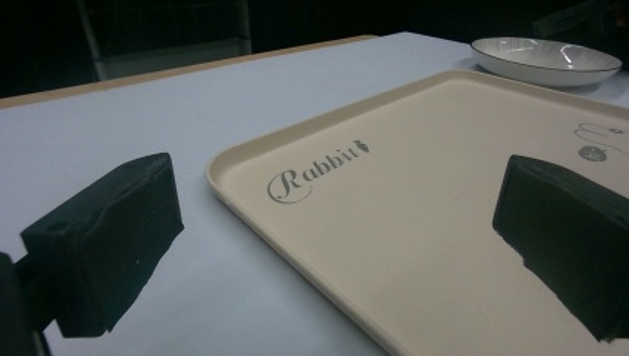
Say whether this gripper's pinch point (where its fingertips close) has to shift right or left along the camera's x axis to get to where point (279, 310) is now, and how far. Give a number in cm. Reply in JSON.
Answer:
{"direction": "left", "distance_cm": 2.0}

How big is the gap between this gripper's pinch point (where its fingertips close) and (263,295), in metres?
0.08

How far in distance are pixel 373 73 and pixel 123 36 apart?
4.468 ft

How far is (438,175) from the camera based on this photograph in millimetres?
232

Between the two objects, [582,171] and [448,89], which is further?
[448,89]

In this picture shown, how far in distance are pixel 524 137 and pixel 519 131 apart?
0.038ft

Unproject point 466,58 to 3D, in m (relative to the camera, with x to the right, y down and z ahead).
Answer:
(0.252, -0.199, 0.532)

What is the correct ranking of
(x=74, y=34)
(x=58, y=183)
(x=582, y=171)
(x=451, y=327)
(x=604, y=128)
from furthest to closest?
(x=74, y=34)
(x=604, y=128)
(x=582, y=171)
(x=58, y=183)
(x=451, y=327)

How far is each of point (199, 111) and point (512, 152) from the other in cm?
28.4

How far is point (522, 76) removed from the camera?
0.40 metres

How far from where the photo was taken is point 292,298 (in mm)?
146

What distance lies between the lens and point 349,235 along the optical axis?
0.590 ft

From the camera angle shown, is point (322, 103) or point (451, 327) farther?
point (322, 103)

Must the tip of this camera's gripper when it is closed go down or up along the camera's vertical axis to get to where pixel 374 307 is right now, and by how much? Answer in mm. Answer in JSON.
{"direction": "down", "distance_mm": 62}

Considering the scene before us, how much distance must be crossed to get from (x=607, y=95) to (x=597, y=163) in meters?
0.22

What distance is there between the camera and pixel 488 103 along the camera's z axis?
35.8cm

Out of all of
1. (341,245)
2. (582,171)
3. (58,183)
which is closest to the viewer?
(341,245)

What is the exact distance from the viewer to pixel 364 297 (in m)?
0.15

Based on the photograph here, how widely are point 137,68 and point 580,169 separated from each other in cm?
158.7

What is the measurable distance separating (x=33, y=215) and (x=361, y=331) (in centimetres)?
19.3

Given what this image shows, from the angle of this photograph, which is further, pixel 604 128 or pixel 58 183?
pixel 604 128

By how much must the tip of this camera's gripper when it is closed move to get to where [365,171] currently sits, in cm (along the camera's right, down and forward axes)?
(3.2, 0.0, 12.6)

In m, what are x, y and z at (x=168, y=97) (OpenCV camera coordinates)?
(-0.157, -0.087, 0.344)

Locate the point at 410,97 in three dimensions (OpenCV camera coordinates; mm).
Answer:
(107, -91, 362)

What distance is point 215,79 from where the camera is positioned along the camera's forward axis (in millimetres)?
397

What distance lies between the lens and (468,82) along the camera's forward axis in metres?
0.41

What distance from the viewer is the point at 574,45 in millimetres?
461
